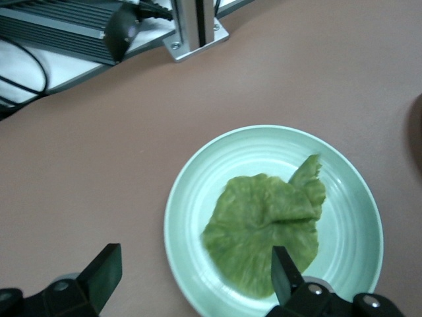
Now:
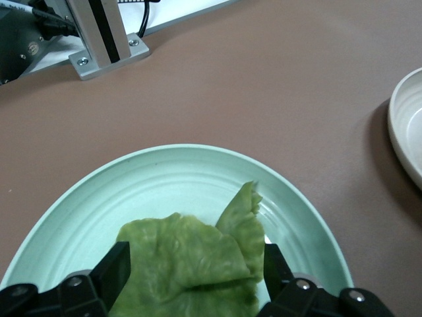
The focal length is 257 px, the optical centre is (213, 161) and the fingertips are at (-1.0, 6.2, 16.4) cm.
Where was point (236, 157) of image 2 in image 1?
[305, 136]
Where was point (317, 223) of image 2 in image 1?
[361, 185]
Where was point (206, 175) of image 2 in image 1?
[281, 147]
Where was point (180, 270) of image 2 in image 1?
[271, 210]
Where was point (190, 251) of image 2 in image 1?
[277, 199]
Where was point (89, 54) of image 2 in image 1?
[181, 38]
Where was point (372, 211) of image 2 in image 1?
[402, 179]
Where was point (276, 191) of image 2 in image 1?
[332, 161]
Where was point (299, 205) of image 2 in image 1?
[348, 171]
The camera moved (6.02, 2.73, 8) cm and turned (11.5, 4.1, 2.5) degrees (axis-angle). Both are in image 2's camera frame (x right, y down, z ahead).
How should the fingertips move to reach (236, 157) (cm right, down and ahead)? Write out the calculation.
Same point in image 1: (305, 136)
Lens distortion: small
Without the rotation = (305, 136) rotated by (-11.5, -4.1, -2.5) degrees = (285, 184)
Parallax in x = 285 - 236 = 49 px
Pixels from centre = 285 - 213 = 72 px
Depth = (focal length * move right - pixels from centre * move ahead) / parallax = (257 * 6.02 - 72 * 8) / 49 = (1547.14 - 576) / 49 = 971.14 / 49 = 19.8 cm
Right of the camera = (x - centre x) * depth / focal length = (236 - 213) * 19.8 / 257 = 1.8 cm
Down from the camera = (y - centre y) * depth / focal length = (157 - 161) * 19.8 / 257 = -0.3 cm
Offset = (right, down, depth) - fingertips = (1.8, -0.3, 19.8) - (-1.0, 6.2, 16.4) = (2.8, -6.5, 3.4) cm
If I closed now, would that point be between the fingertips? no
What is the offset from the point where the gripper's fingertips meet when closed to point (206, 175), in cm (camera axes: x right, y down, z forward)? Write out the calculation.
Same point in image 1: (281, 147)
Lens distortion: small
Without the rotation = (281, 147) rotated by (-11.5, -4.1, -2.5) degrees = (263, 196)
Parallax in x = 263 - 206 = 57 px
Pixels from centre = 263 - 213 = 50 px
Depth = (focal length * move right - pixels from centre * move ahead) / parallax = (257 * 6.02 - 50 * 8) / 57 = (1547.14 - 400) / 57 = 1147.14 / 57 = 20.1 cm
Right of the camera = (x - centre x) * depth / focal length = (206 - 213) * 20.1 / 257 = -0.5 cm
Down from the camera = (y - centre y) * depth / focal length = (175 - 161) * 20.1 / 257 = 1.1 cm
Offset = (right, down, depth) - fingertips = (-0.5, 1.1, 20.1) - (-1.0, 6.2, 16.4) = (0.5, -5.1, 3.7) cm
If I closed now, would that point be between the fingertips? no
